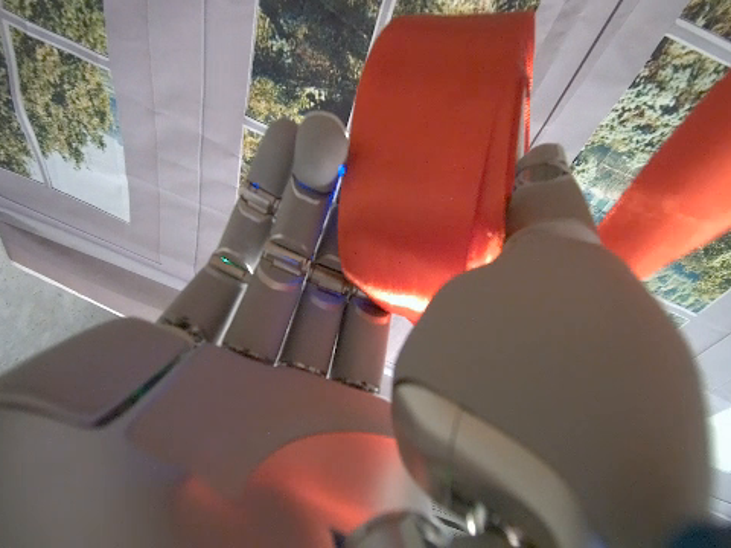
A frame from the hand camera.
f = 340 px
(1) Give me the depth of the surface at (384,177). Give it in centimeters. A rough figure will do.
Solution: 10
(2) What's the depth to the surface at (86,137)? Give it in centimeters. A rough figure will do.
Solution: 42
(3) Straight-line distance, the surface at (86,137) to the surface at (616,163)? Give it in centimeters. A rough figure will do.
Solution: 61
